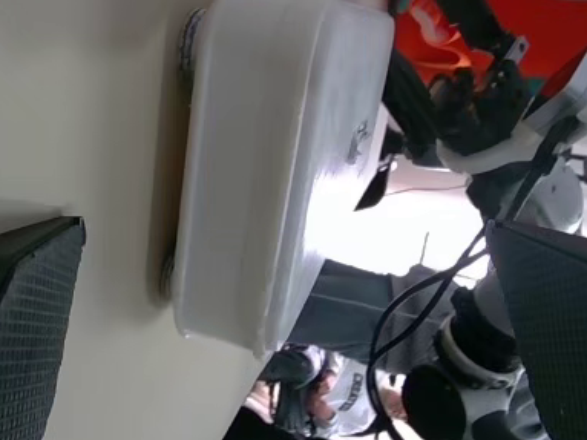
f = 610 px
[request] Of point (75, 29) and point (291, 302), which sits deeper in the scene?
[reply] Point (291, 302).
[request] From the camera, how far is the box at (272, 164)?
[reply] The depth is 4.4 in.
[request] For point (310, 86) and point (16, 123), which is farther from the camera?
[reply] Point (310, 86), by depth.
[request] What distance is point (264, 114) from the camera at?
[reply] Close to 4.2 in.
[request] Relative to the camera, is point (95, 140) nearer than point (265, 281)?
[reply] yes
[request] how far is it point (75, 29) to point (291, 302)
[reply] About 2.8 in.
